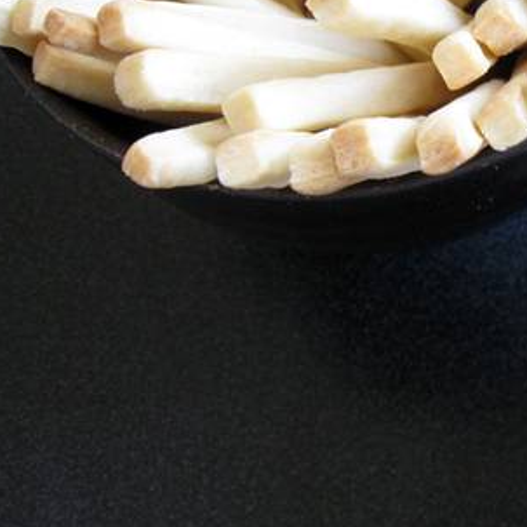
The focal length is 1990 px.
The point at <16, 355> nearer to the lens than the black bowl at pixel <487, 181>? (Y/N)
N

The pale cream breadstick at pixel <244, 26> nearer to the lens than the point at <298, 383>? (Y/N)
Y

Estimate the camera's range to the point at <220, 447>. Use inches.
approximately 15.6 inches

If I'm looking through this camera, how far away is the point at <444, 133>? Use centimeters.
approximately 31.9 centimeters

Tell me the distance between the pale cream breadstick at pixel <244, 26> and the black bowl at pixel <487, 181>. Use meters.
approximately 0.050 meters

